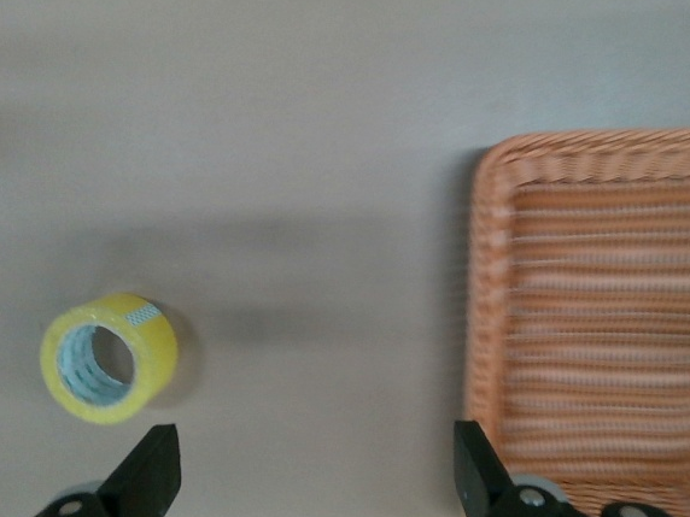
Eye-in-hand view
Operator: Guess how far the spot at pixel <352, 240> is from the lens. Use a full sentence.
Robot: Looking through the camera, the spot at pixel <352, 240> is about 41.1 cm away.
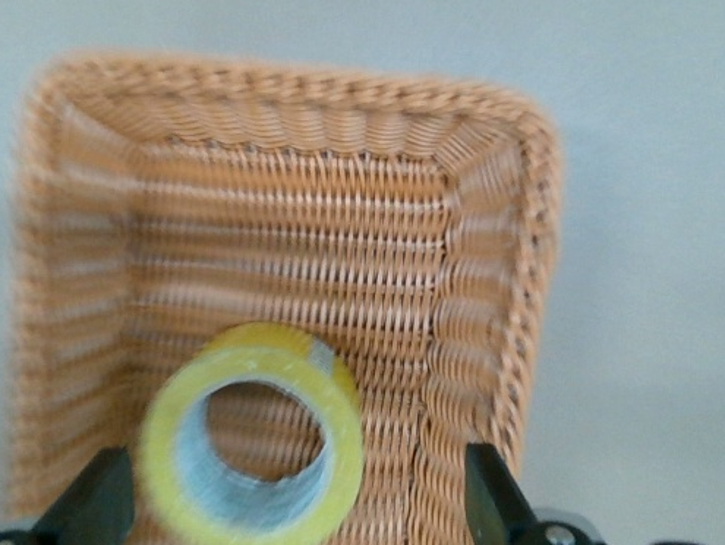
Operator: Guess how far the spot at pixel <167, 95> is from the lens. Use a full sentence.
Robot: Looking through the camera, the spot at pixel <167, 95> is about 25.9 cm away.
